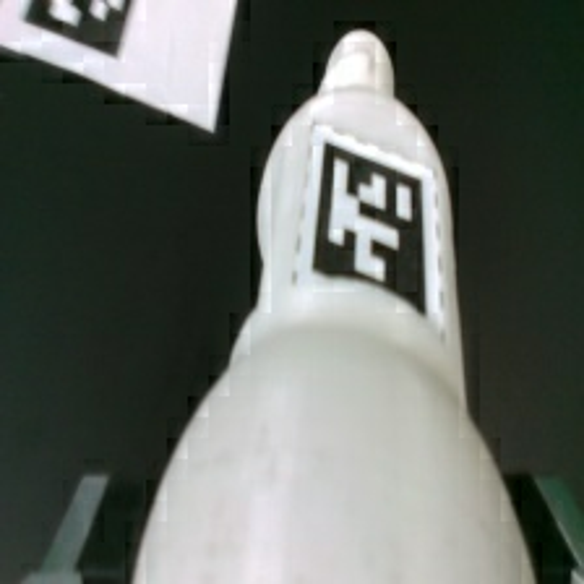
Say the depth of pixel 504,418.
17.8 centimeters
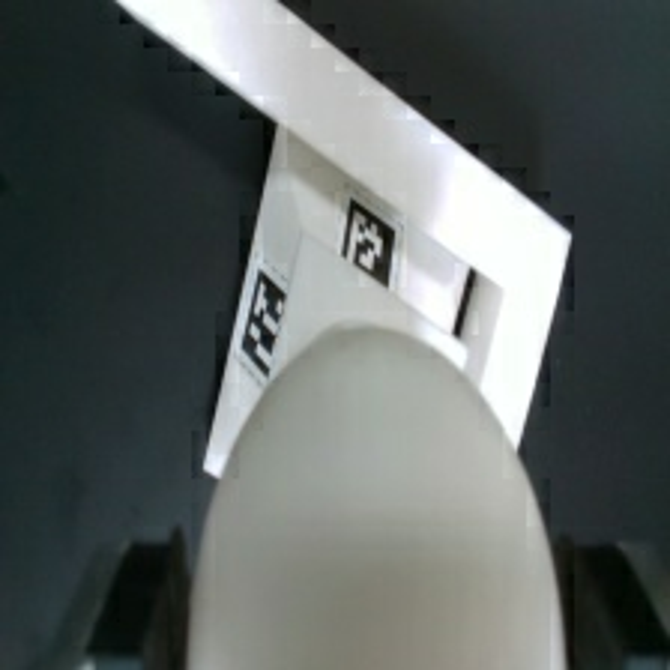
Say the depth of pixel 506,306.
18.4 centimeters
